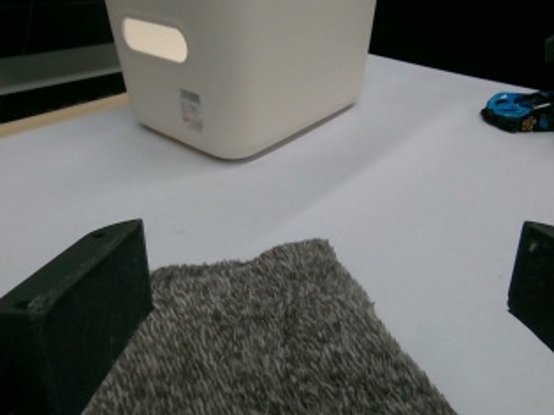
What's the range from the camera to the cloth at (273, 340)?
[1] 80cm [2] 167cm [3] 38cm [4] 18cm
4
Distance of the spot at pixel (106, 261) from the lens?
[1] 27cm [2] 50cm [3] 8cm [4] 14cm
3
I want the depth gap: how far behind the spot at pixel (503, 255) is the spot at pixel (428, 141)?
[1] 23cm [2] 15cm
2
